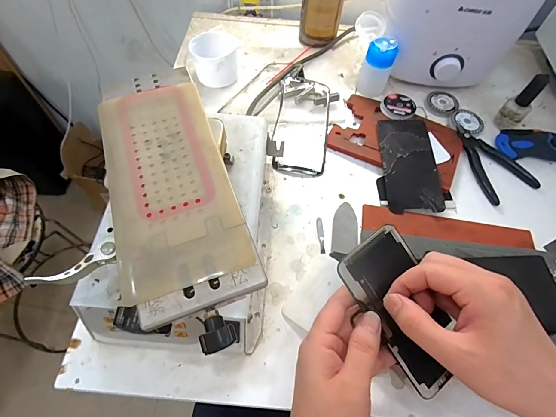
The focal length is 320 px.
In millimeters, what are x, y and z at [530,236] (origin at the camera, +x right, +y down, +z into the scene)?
(291, 32, 369)

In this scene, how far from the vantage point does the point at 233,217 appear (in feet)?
0.680

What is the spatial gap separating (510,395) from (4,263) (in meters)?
0.778

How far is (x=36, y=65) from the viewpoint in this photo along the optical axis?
96.5cm

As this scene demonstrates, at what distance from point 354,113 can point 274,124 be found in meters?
0.118

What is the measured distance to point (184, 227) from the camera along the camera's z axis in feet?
0.664

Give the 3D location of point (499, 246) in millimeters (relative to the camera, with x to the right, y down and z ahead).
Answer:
(247, 42, 357)

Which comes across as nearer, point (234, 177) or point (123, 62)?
point (234, 177)

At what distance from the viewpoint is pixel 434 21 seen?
40.5 centimetres

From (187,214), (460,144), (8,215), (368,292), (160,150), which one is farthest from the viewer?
(8,215)

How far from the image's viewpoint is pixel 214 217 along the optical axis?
207 millimetres

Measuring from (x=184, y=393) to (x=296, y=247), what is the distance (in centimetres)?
17.7

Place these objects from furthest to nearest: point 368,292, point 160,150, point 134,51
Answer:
1. point 134,51
2. point 368,292
3. point 160,150

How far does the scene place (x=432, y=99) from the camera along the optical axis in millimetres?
475

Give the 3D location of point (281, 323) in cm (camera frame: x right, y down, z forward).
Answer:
(0.4, 11.5, 32.1)

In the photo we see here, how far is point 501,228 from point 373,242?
0.208 metres

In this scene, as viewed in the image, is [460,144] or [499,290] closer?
[499,290]

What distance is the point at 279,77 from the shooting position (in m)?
0.481

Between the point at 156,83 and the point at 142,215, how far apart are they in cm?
12.6

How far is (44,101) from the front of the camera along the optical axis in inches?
40.96

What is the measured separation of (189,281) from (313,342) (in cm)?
11.4

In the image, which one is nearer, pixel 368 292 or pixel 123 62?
pixel 368 292

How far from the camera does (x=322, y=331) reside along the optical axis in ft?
0.818
